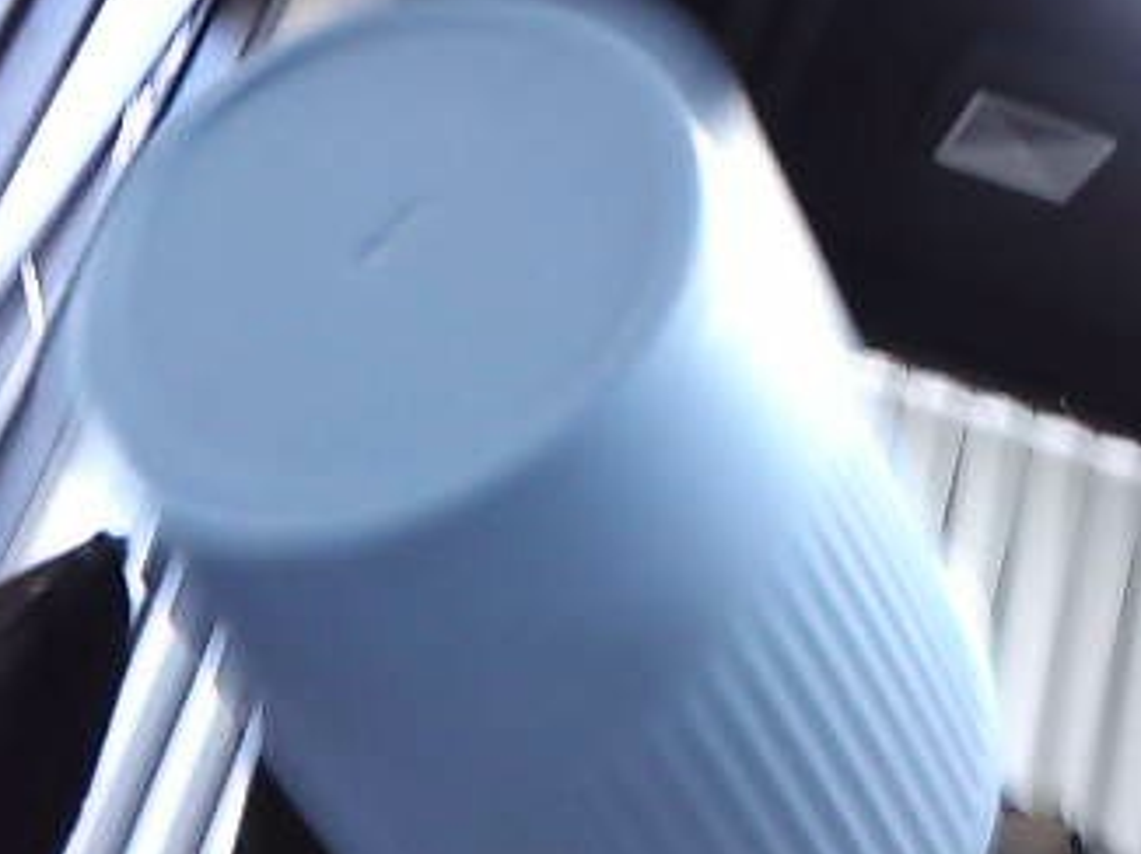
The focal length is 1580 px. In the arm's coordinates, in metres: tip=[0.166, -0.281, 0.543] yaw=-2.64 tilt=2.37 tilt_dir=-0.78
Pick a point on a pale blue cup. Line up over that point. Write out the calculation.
Pale blue cup: at (467, 337)
Going straight down, the gripper lands at: (618, 750)
Offset right in the picture ≈ -0.017 m
Offset up in the picture ≈ -0.024 m (measured in the arm's xy plane; from this camera angle, the point appears above the landing spot)
Picture right, in the arm's axes = (cos(yaw), sin(yaw)) = (cos(-2.64), sin(-2.64)) = (-0.877, -0.481)
Picture up, in the arm's axes = (-sin(yaw), cos(yaw)) = (0.481, -0.877)
Move = offset right × picture right + offset up × picture up = -0.017 × (-0.877, -0.481) + (-0.024) × (0.481, -0.877) = (0.003, 0.029) m
New position = tip + move = (0.166, -0.281) + (0.003, 0.029) = (0.169, -0.252) m
Distance to move = √(0.003² + 0.029²) = 0.029 m
Lined up before the move (within 0.02 m)? 0.029 ≥ 0.02, so no
